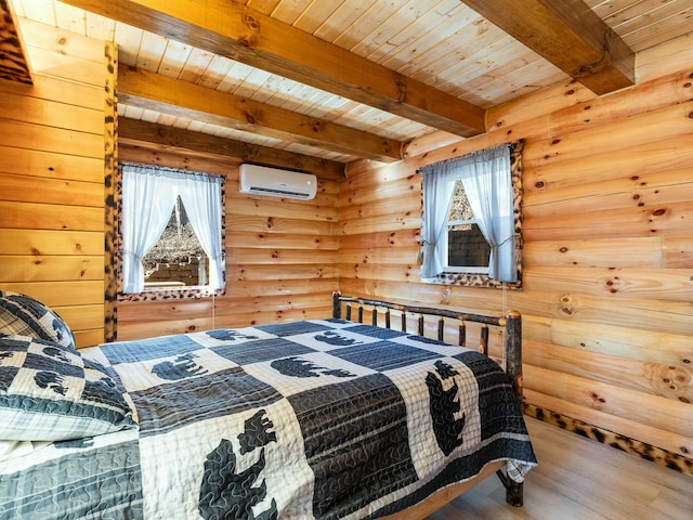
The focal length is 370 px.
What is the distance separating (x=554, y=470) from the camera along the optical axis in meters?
2.05

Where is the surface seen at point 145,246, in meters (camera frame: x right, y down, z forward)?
(-1.82, -0.12, 3.36)

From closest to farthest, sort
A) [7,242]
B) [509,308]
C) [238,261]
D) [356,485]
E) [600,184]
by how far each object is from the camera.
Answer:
[356,485]
[7,242]
[600,184]
[509,308]
[238,261]

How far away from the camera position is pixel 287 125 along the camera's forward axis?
3025 mm

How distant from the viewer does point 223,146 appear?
363 centimetres

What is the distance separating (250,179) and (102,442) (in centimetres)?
312

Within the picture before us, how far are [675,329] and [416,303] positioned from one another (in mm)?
1954

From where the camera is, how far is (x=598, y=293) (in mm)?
2396

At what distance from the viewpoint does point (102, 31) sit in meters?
1.98

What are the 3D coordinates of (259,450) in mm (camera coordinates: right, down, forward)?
(-251, 548, 1066)

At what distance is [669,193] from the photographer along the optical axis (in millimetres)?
2109

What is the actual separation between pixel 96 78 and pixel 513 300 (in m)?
3.09

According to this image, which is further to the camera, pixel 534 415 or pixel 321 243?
pixel 321 243

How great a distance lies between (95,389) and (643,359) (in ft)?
8.99

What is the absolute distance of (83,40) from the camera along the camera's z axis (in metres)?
2.02

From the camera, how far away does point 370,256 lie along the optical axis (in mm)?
4211

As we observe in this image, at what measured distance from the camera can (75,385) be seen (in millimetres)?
1030

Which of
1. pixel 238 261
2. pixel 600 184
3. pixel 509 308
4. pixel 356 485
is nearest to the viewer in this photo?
pixel 356 485

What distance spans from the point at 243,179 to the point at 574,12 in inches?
117

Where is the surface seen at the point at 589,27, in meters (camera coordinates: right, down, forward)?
(1.19, -1.13, 1.81)

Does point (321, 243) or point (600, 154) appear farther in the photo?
point (321, 243)

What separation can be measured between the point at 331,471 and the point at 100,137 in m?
2.09

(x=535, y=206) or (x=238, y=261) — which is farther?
(x=238, y=261)
